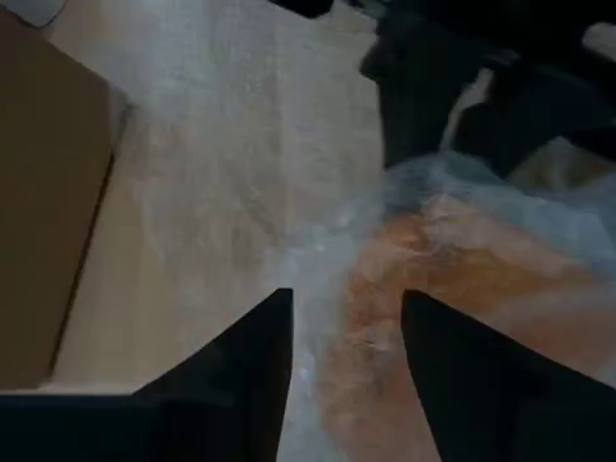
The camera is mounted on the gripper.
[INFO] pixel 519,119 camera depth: 14.2 cm.
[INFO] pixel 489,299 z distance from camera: 16.2 cm.
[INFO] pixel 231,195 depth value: 29.5 cm.
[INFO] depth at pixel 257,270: 26.6 cm.
